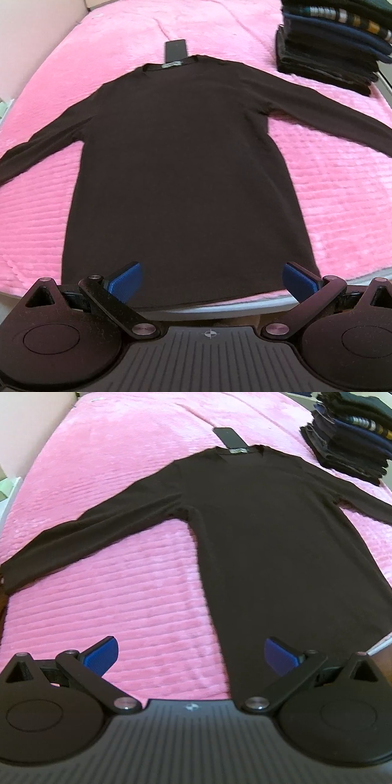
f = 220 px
Tell me the distance between the dark brown long-sleeved sweater at pixel (187, 157) and pixel (147, 293). Give it in centimetres. Return JSON. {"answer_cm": 26.4}
The dark brown long-sleeved sweater at pixel (187, 157) closer than the black tag at pixel (176, 51)? Return JSON. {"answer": true}
What depth does the camera see the pink bedcover at pixel (347, 206) at in centimetres? Return JSON. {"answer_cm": 36.9}
Pixel (350, 73) vs pixel (265, 267): is the first one farther from the camera? Return JSON. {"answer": true}
